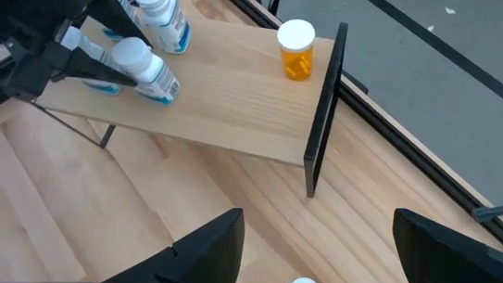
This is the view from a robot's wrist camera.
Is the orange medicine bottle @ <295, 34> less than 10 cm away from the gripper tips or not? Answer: no
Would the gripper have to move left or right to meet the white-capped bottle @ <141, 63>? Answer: Going by the photo, left.
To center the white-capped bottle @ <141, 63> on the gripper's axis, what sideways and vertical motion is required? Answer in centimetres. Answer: To center the white-capped bottle @ <141, 63> on the tool axis, the gripper moves 18.4 cm left and 4.7 cm up.
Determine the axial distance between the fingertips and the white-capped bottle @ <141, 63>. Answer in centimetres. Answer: 26.1 cm along the approach axis.
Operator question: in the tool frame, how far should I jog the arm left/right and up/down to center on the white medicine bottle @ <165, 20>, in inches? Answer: The gripper should go 6.9 in left and 3.8 in up.
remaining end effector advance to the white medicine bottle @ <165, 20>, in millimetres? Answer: Roughly 325 mm.
